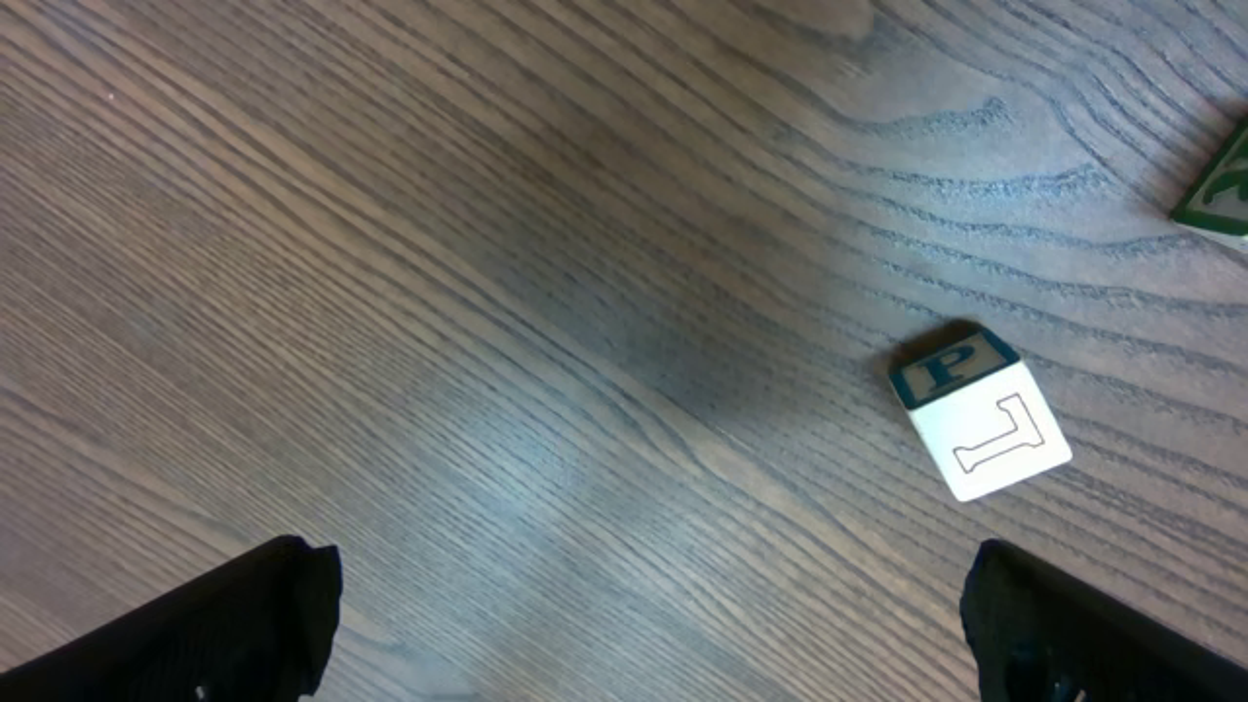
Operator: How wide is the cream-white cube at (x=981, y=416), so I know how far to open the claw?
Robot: 2.9 cm
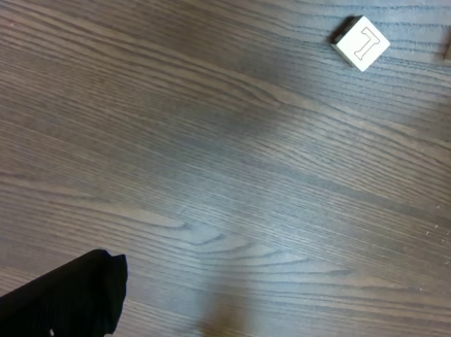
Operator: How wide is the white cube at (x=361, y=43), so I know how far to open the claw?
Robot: 3.1 cm
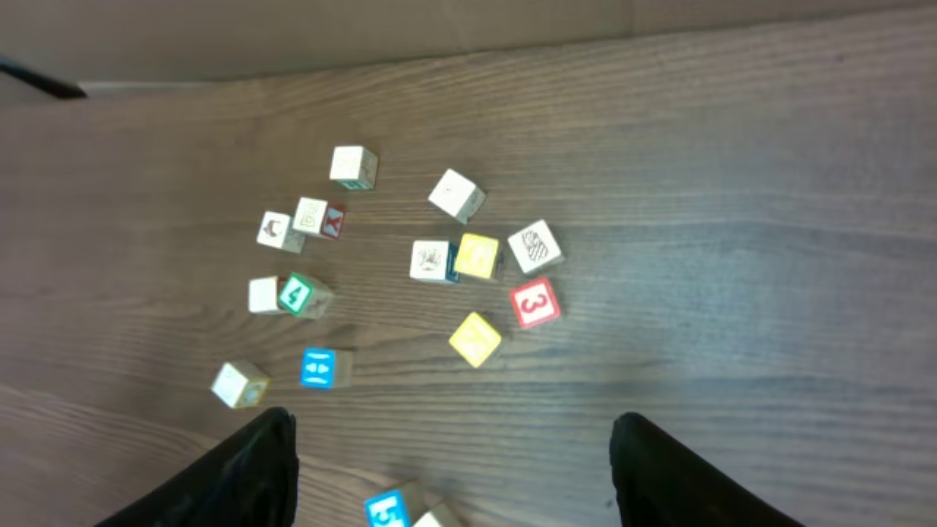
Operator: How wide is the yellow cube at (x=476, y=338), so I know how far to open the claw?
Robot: 2.9 cm
